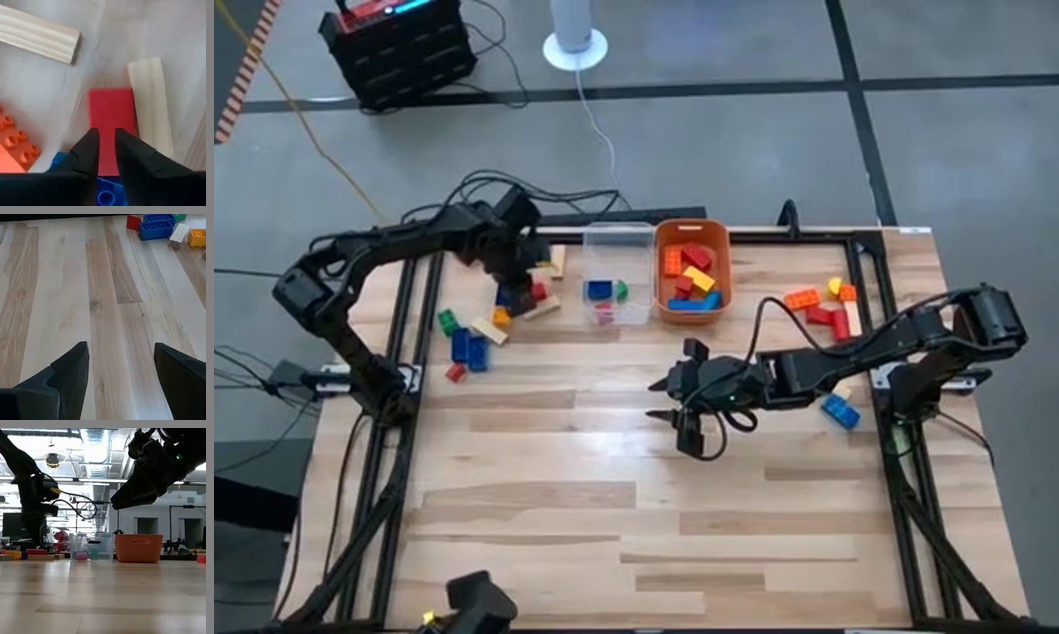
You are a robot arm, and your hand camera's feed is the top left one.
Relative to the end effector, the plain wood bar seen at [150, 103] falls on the right.
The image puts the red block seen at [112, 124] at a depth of 12 cm.
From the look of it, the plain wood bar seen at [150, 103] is 14 cm from the camera.
